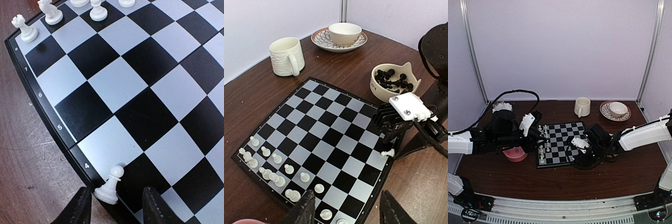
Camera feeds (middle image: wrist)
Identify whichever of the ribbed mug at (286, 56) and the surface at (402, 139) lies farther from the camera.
The farther one is the ribbed mug at (286, 56).

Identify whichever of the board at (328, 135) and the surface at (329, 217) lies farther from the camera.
The farther one is the board at (328, 135).

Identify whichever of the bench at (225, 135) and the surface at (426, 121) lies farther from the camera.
The farther one is the bench at (225, 135).

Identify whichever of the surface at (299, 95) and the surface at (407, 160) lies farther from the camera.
The farther one is the surface at (299, 95).

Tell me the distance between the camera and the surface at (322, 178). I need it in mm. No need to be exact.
Roughly 248 millimeters from the viewpoint.

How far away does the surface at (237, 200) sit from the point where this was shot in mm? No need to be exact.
The depth is 228 millimeters.

